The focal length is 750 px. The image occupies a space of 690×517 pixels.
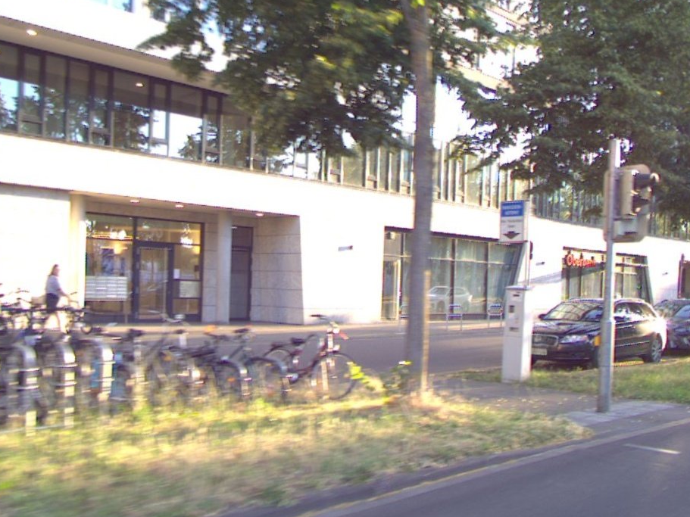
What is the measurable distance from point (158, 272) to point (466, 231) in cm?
1437

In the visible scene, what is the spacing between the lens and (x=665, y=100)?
1516cm

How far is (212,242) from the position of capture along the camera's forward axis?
25.4 m

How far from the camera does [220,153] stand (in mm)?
23166

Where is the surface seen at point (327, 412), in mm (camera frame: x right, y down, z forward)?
(-210, 1622, 8257)

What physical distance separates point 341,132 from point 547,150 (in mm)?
5120

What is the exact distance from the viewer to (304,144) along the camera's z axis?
37.6ft

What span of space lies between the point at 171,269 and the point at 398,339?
321 inches

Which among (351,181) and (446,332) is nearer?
(446,332)

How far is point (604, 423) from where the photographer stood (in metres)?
9.23

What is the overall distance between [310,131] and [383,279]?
80.7ft

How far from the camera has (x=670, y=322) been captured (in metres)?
20.6

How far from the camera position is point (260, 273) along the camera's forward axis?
27.0m

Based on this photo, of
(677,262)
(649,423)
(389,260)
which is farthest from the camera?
(677,262)

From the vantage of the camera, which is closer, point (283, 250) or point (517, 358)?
point (517, 358)

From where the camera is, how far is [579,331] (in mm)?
15753

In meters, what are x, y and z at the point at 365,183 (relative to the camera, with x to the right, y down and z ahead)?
(0.66, -2.65, 28.29)

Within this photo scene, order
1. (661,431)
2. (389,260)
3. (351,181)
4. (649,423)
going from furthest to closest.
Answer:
1. (389,260)
2. (351,181)
3. (649,423)
4. (661,431)

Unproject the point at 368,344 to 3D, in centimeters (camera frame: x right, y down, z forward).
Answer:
(54, 209, 1913)

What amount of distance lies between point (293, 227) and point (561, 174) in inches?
476

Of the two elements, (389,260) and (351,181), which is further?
(389,260)

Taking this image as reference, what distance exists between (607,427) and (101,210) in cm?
1732

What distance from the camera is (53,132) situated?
65.0ft
